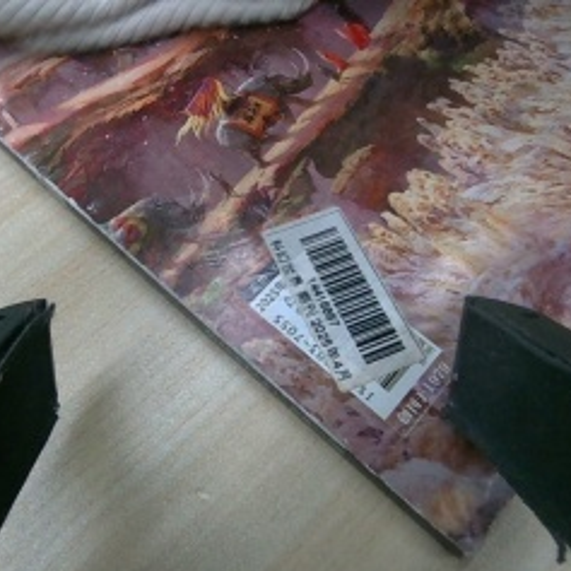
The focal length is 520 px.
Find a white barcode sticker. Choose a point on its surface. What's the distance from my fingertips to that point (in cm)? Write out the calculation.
Where the fingertips would meet: pixel (256, 323), depth ≈ 11.4 cm
White barcode sticker: pixel (348, 312), depth ≈ 11.1 cm
Forward = object depth - fingertip depth = 11.1 - 11.4 = -0.3 cm
Right of the fingertips ≈ 1.9 cm
Down from the fingertips ≈ -0.3 cm
Distance = √(forward² + right² + down²) = √((-0.3)² + 1.9² + (-0.3)²) = 1.9 cm
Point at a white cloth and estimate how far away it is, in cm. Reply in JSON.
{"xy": [61, 25], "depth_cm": 15.0}
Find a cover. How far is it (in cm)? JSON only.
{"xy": [499, 126], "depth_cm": 12.9}
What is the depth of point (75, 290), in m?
0.12
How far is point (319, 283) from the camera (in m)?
0.11
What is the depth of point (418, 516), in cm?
9.6
